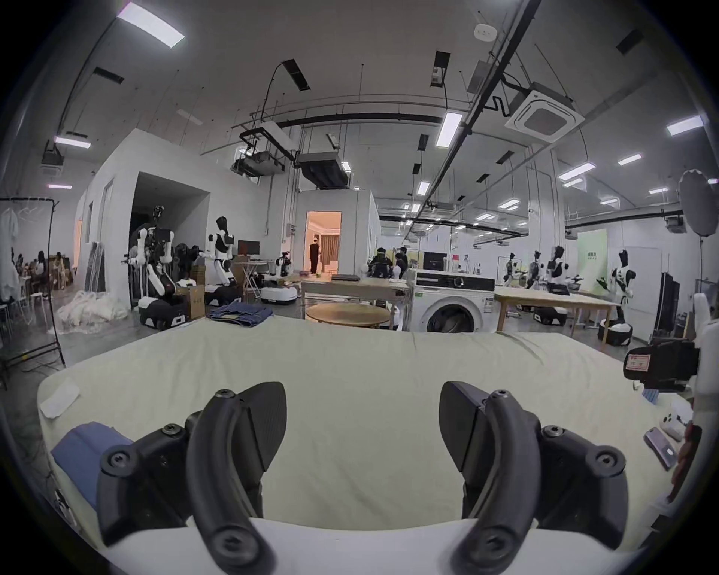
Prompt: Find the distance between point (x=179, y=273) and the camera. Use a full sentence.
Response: The camera is separated from point (x=179, y=273) by 3.26 m.

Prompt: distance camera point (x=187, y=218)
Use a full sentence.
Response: In camera coordinates, point (x=187, y=218) has a depth of 3.86 m.

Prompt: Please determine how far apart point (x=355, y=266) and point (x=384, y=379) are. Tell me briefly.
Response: Straight-line distance, point (x=355, y=266) to point (x=384, y=379): 5.88 m.

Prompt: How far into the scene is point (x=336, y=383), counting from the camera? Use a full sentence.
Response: The camera sees point (x=336, y=383) at a depth of 0.50 m.

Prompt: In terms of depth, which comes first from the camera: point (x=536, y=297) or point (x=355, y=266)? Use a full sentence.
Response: Between point (x=536, y=297) and point (x=355, y=266), the one that comes first in depth is point (x=536, y=297).

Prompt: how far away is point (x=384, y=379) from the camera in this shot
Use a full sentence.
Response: From the lens, point (x=384, y=379) is about 0.54 m away.

